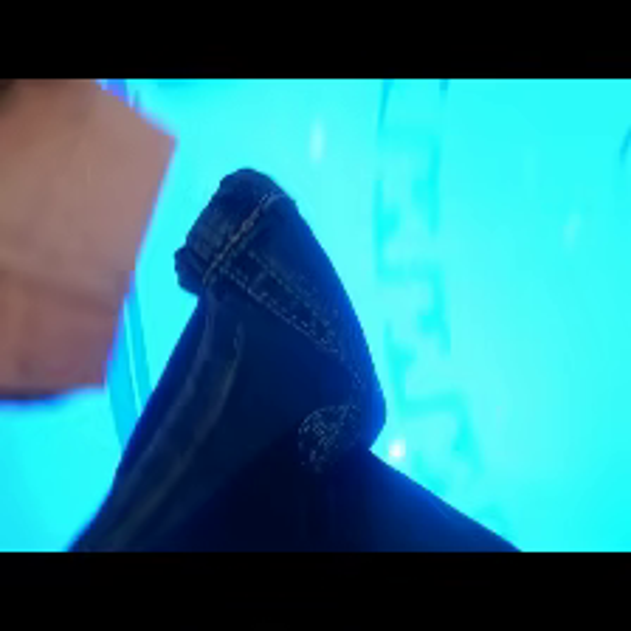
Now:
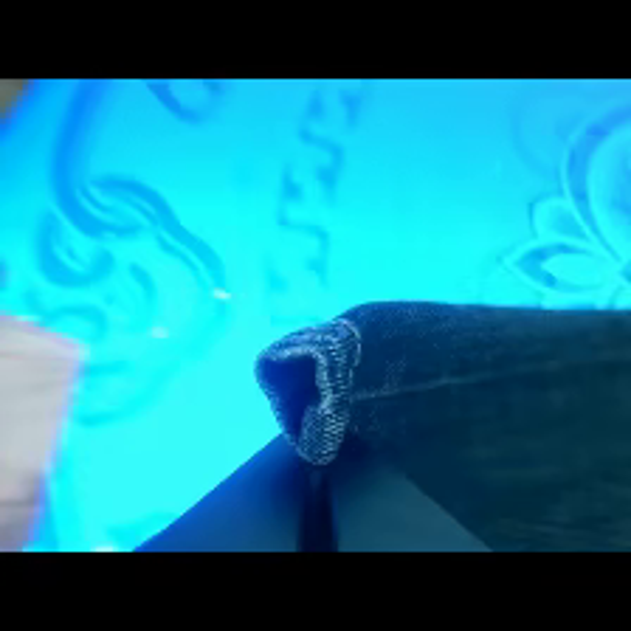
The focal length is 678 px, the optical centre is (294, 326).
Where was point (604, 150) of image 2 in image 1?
out of view
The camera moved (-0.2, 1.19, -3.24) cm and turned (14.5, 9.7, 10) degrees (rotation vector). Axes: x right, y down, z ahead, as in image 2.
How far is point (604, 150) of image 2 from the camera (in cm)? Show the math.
Match in image 1: out of view, so can't triangulate
Depth ≈ 43.9 cm
